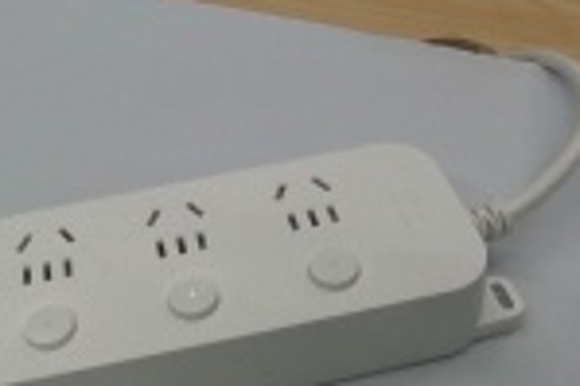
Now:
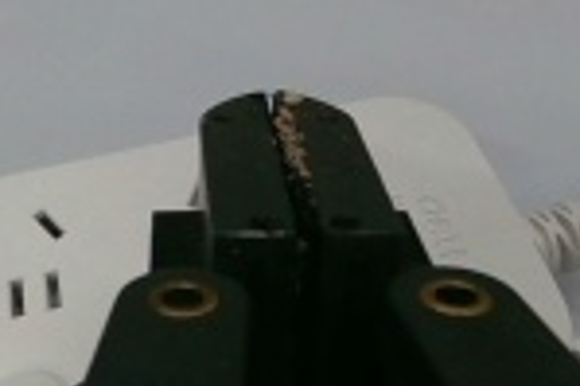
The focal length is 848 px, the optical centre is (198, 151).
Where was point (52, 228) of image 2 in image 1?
[197, 211]
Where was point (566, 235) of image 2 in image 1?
[490, 218]
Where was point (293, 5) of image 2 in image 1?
[326, 99]
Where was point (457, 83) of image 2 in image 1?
[433, 145]
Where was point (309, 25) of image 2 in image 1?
[337, 111]
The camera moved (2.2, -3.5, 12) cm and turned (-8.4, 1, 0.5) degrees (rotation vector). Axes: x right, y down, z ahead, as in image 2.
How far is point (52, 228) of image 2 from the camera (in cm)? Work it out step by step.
Match in image 1: (197, 211)
Lens distortion: small
Without the rotation = (197, 211) rotated by (8.4, -1, -0.5) degrees = (182, 87)
Shift in y = 87 − 228 = -141 px
Pixels from centre = 87 − 151 = -64 px
Depth = (focal length × move down − pixels from centre × move ahead) / shift = (848 × (-3.5) − (-64) × 12) / (-141) = (-2968 − (-768)) / (-141) = -2200 / (-141) = 15.6 cm
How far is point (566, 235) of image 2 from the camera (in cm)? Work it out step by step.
Match in image 1: (490, 218)
Lens distortion: small
Without the rotation = (490, 218) rotated by (8.4, -1, -0.5) degrees = (473, 91)
Shift in y = 91 − 235 = -144 px
Pixels from centre = 91 − 151 = -60 px
Depth = (focal length × move down − pixels from centre × move ahead) / shift = (848 × (-3.5) − (-60) × 12) / (-144) = (-2968 − (-720)) / (-144) = -2248 / (-144) = 15.6 cm
